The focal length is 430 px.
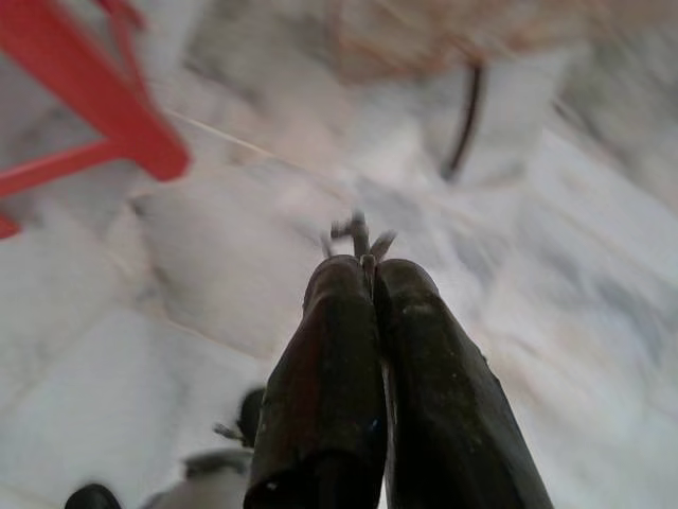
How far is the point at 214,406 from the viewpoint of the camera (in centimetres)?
62.2

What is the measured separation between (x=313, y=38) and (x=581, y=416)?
808 mm

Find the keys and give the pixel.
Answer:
[359,230]

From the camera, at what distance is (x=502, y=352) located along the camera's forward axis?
658mm

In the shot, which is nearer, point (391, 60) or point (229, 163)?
point (391, 60)

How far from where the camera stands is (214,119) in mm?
740

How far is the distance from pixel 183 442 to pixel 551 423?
0.55 metres

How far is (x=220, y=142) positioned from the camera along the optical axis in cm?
71.9

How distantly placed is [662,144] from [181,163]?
87.9cm

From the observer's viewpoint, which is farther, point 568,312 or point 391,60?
point 568,312

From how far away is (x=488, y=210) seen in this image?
0.70 meters

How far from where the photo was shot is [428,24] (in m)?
0.40

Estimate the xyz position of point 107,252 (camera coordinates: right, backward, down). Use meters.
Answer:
(-0.352, -0.661, 0.006)

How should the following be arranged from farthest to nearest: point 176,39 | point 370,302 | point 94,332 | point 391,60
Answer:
point 176,39, point 94,332, point 391,60, point 370,302

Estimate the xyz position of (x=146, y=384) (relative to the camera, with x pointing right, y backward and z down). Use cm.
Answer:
(-27.6, -62.6, 19.9)

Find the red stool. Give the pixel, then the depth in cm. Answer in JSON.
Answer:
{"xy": [102, 102], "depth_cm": 48.7}

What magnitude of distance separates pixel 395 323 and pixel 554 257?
0.72 m

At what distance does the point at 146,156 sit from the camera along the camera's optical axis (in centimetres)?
60.3

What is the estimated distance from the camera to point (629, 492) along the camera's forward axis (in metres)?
0.62
